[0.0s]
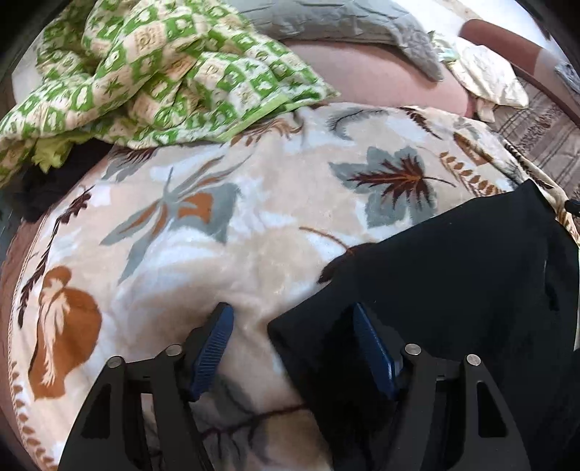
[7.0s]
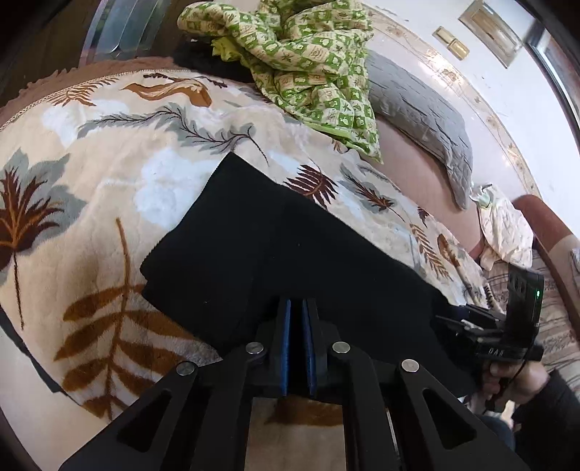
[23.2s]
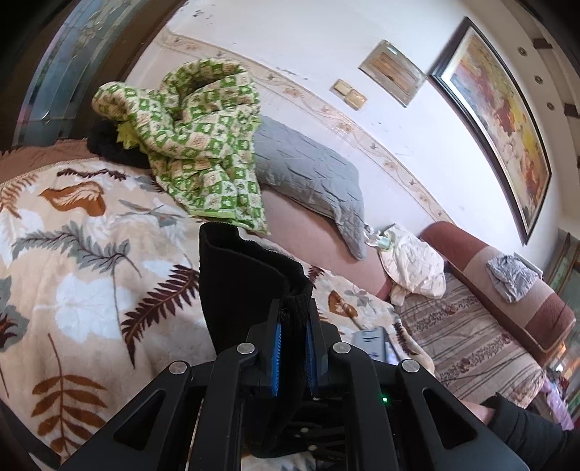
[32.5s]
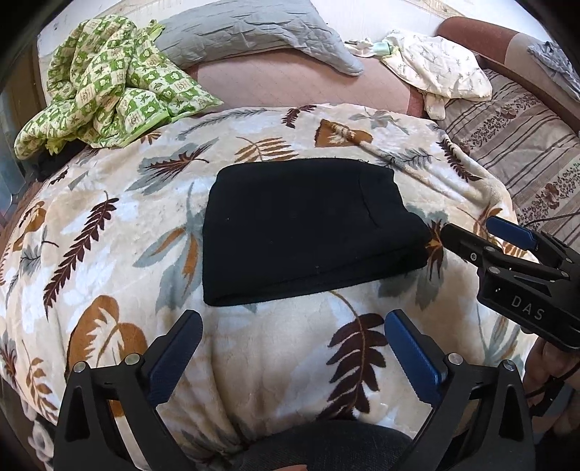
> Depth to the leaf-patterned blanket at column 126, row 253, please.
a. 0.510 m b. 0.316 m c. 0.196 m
c
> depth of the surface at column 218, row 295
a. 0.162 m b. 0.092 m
a
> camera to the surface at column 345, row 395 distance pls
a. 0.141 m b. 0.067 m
a
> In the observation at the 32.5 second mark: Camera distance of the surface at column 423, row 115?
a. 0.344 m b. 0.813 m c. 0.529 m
c
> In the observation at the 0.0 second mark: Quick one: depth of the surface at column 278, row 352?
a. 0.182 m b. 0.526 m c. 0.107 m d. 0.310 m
c
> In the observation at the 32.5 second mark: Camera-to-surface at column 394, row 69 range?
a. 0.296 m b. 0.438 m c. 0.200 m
b
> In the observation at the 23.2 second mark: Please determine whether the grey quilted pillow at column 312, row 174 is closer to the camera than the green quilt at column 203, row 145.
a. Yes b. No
b
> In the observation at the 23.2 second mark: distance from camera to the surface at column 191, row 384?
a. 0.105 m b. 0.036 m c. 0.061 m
c
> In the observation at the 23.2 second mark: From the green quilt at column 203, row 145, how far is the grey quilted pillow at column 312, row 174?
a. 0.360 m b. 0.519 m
a
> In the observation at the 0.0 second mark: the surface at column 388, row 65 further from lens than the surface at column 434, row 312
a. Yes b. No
a
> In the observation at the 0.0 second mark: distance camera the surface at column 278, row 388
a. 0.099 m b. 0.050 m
a
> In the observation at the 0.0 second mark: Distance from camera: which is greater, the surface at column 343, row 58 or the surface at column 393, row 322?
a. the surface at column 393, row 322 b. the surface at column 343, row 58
b
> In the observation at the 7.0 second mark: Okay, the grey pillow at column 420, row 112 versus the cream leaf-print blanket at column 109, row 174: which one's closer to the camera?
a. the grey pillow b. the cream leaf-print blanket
b
